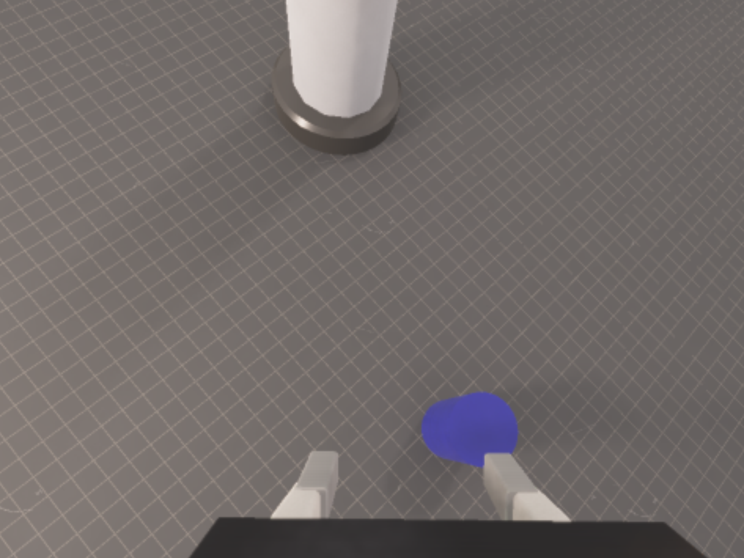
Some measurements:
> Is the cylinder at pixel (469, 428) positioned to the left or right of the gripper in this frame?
right
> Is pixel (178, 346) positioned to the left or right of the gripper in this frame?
left
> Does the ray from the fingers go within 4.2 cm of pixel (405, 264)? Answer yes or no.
no
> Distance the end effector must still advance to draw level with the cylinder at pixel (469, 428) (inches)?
1.9 in
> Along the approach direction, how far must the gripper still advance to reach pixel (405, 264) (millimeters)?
131 mm
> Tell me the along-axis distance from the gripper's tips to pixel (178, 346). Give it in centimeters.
9.2 cm
